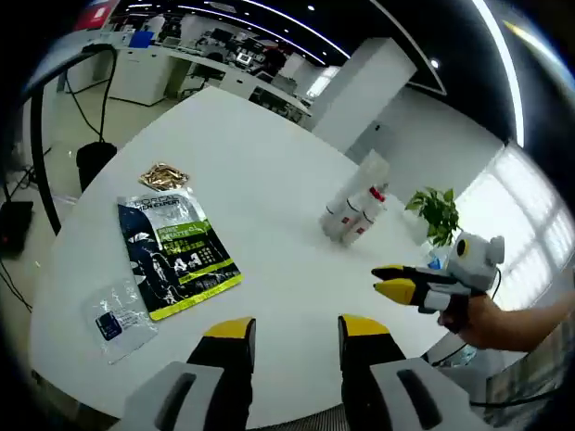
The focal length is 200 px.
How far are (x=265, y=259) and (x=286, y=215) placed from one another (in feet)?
0.395

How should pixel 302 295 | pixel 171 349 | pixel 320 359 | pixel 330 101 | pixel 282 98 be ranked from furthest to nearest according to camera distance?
1. pixel 330 101
2. pixel 282 98
3. pixel 302 295
4. pixel 320 359
5. pixel 171 349

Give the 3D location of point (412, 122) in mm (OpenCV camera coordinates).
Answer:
(2093, -1632, 2577)

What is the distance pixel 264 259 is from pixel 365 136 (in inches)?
150.62

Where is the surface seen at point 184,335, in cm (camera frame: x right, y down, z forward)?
(-9.6, 10.7, 13.6)

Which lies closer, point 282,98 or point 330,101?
point 282,98

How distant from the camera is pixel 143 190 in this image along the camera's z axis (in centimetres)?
21.4

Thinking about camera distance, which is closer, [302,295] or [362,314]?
[302,295]

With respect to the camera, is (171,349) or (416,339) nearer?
(171,349)

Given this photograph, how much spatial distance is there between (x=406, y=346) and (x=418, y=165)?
2899mm

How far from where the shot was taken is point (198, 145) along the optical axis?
0.362 m

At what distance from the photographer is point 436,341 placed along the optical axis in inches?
14.68

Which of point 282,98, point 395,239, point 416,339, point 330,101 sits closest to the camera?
point 416,339

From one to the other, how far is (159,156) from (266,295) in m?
0.286

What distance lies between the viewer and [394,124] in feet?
9.432

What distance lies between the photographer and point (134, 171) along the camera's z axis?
22.1cm

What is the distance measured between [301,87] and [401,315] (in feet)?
21.805

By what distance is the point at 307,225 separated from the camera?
0.381 metres

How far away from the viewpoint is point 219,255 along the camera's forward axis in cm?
22.2

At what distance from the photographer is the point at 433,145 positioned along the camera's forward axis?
2.216m

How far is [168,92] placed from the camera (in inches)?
79.07

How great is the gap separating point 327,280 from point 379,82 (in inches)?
117.29

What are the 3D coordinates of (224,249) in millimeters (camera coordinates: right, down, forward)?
(-77, 41, 231)
